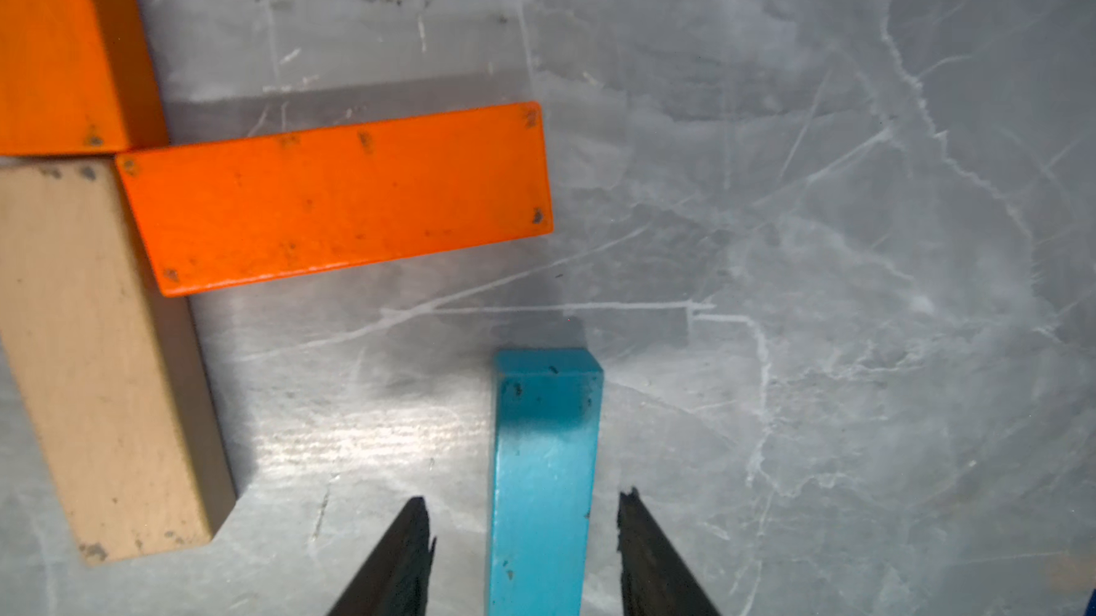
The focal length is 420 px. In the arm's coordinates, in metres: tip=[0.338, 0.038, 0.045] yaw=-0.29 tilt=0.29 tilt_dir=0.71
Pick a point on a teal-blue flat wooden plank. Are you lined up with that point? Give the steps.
Teal-blue flat wooden plank: pixel (546, 422)
Going straight down, the gripper lands at: (517, 467)
Gap right in the image ≈ 0.008 m
Gap up in the image ≈ 0.012 m
Image right, in the arm's axes = (cos(yaw), sin(yaw)) = (cos(-0.29), sin(-0.29)) = (0.958, -0.286)
Image up, in the arm's axes = (-sin(yaw), cos(yaw)) = (0.286, 0.958)
Move = gap right × image right + gap up × image up = 0.008 × (0.958, -0.286) + 0.012 × (0.286, 0.958) = (0.011, 0.009) m
New position = tip + move = (0.338, 0.038) + (0.011, 0.009) = (0.349, 0.047) m
Distance to move = √(0.011² + 0.009²) = 0.014 m
Lined up (within 0.02 m)? 0.014 < 0.02, so yes
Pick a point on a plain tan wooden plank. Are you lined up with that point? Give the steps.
Plain tan wooden plank: pixel (88, 357)
Going straight down, the gripper lands at: (517, 467)
Gap right in the image ≈ -0.097 m
Gap up in the image ≈ 0.034 m
Image right, in the arm's axes = (cos(yaw), sin(yaw)) = (cos(-0.29), sin(-0.29)) = (0.958, -0.286)
Image up, in the arm's axes = (-sin(yaw), cos(yaw)) = (0.286, 0.958)
Move = gap right × image right + gap up × image up = -0.097 × (0.958, -0.286) + 0.034 × (0.286, 0.958) = (-0.083, 0.060) m
New position = tip + move = (0.338, 0.038) + (-0.083, 0.060) = (0.255, 0.098) m
Distance to move = √((-0.083)² + 0.060²) = 0.102 m
Lined up (within 0.02 m)? 0.102 ≥ 0.02, so no
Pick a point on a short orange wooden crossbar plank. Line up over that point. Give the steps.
Short orange wooden crossbar plank: pixel (337, 199)
Going straight down, the gripper lands at: (517, 467)
Gap right in the image ≈ -0.041 m
Gap up in the image ≈ 0.067 m
Image right, in the arm's axes = (cos(yaw), sin(yaw)) = (cos(-0.29), sin(-0.29)) = (0.958, -0.286)
Image up, in the arm's axes = (-sin(yaw), cos(yaw)) = (0.286, 0.958)
Move = gap right × image right + gap up × image up = -0.041 × (0.958, -0.286) + 0.067 × (0.286, 0.958) = (-0.020, 0.076) m
New position = tip + move = (0.338, 0.038) + (-0.020, 0.076) = (0.318, 0.114) m
Distance to move = √((-0.020)² + 0.076²) = 0.079 m
Already lined up (within 0.02 m)? 0.079 ≥ 0.02, so no
